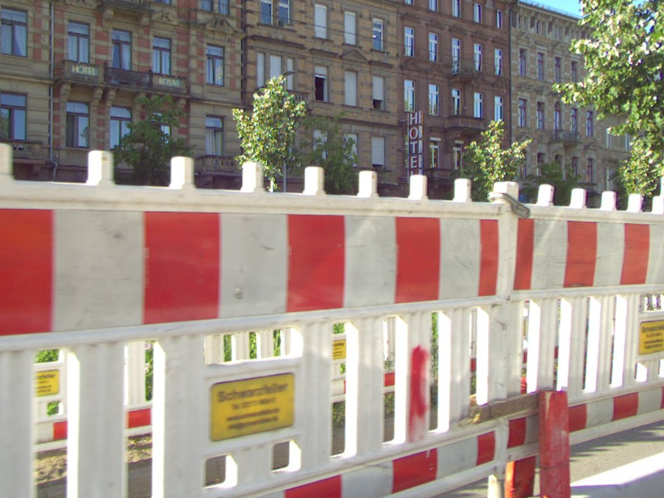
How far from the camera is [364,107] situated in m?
39.3

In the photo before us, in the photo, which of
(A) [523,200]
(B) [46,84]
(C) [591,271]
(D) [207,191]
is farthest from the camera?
(A) [523,200]

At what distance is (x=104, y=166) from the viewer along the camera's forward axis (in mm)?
28393

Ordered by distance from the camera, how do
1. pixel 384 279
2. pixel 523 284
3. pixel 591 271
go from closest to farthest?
pixel 384 279, pixel 523 284, pixel 591 271

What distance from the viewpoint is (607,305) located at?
271cm

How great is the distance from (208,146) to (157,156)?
31.0 feet

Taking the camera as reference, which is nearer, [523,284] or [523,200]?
[523,284]

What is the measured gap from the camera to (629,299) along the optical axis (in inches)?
110

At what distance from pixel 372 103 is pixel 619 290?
130ft

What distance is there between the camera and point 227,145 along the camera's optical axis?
32.7m

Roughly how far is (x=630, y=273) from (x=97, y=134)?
1146 inches

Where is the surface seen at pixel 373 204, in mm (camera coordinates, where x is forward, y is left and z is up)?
(40488, -2581, 2818)

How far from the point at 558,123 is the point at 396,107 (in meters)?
18.3

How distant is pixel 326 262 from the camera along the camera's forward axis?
1.71 m

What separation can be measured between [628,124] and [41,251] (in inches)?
965

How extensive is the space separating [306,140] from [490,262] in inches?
1162

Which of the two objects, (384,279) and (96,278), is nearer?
(384,279)

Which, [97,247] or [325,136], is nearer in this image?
[97,247]

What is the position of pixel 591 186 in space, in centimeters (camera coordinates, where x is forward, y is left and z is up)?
(5358, -2107, 506)

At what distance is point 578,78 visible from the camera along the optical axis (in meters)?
9.75

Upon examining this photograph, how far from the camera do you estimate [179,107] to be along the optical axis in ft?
83.2

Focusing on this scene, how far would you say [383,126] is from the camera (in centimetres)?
4029

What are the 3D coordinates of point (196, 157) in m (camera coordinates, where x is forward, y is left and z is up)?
(31.47, 7.30, 4.71)
